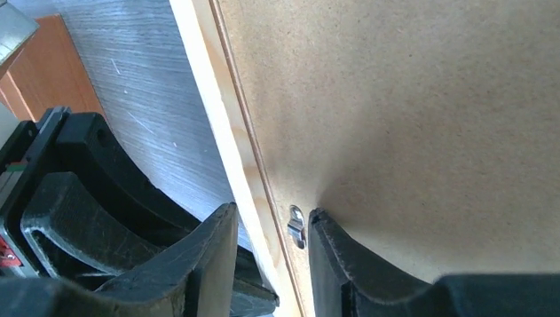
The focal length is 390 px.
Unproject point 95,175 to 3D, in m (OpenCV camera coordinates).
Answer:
(-0.072, 0.007, 0.149)

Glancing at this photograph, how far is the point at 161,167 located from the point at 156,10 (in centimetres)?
12.6

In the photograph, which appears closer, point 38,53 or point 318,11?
point 318,11

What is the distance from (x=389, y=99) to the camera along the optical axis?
100mm

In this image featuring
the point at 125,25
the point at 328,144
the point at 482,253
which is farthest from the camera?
the point at 125,25

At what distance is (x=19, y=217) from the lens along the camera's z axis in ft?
0.38

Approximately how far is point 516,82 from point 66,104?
299 mm

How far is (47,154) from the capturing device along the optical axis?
13.9cm

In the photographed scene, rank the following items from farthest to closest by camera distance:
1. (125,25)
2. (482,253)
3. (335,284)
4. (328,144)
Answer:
(125,25)
(328,144)
(482,253)
(335,284)

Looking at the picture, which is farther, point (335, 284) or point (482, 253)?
point (482, 253)

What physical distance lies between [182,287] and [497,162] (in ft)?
0.24

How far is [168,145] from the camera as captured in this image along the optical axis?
251 mm

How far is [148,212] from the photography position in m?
0.16

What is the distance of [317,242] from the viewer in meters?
0.11

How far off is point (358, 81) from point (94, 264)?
104 millimetres

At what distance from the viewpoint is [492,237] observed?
0.319 feet

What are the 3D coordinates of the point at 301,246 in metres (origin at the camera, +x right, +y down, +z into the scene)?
(0.010, 0.039, 0.170)

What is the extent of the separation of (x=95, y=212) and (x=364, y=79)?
10.2 cm

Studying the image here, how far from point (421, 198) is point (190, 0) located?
9.9 centimetres

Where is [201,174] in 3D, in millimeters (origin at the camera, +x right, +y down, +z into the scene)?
(-47, 10, 233)

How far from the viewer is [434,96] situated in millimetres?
91

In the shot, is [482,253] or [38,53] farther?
[38,53]

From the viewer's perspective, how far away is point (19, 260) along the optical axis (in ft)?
0.40
